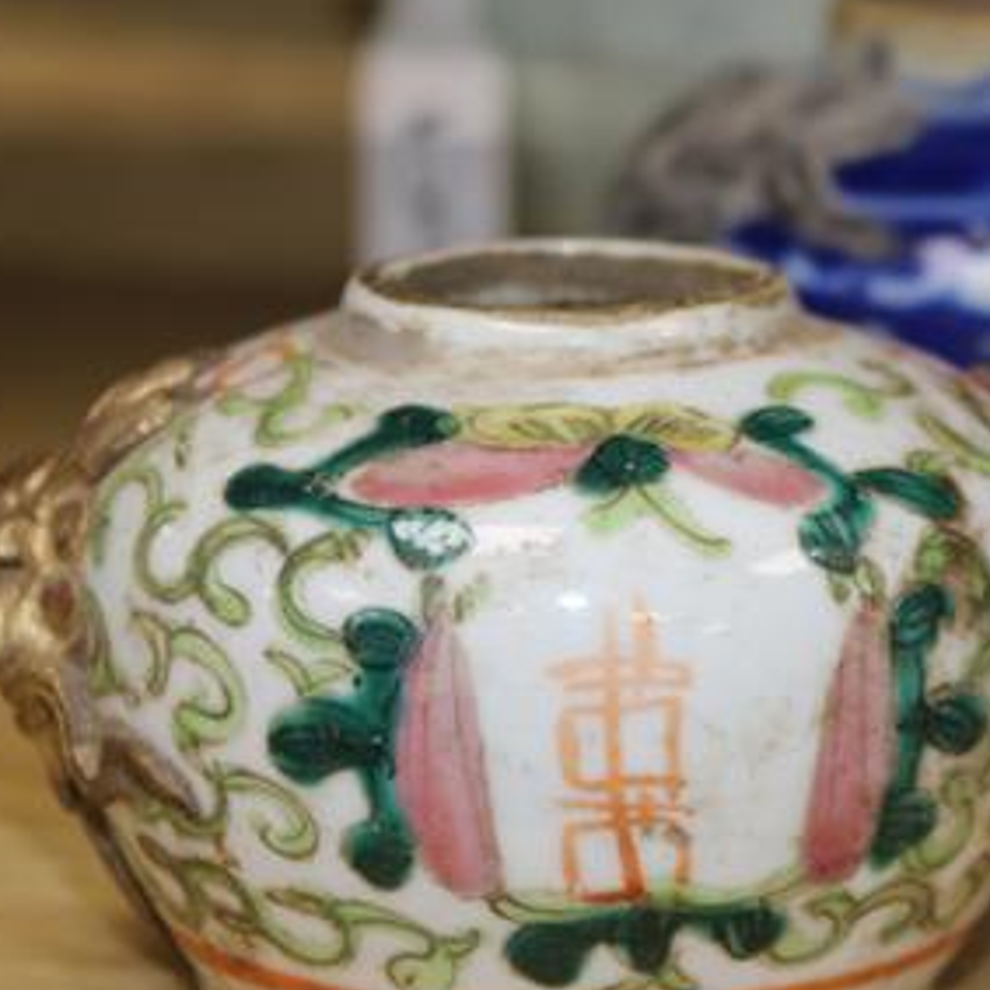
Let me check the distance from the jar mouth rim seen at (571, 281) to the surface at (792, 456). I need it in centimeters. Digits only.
5.0
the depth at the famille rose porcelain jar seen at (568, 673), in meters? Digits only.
0.450
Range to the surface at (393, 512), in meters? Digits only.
0.457
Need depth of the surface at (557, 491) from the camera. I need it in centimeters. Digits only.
45.7
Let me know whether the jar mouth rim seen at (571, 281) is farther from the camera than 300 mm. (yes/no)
Yes
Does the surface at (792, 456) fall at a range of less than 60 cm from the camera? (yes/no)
Yes
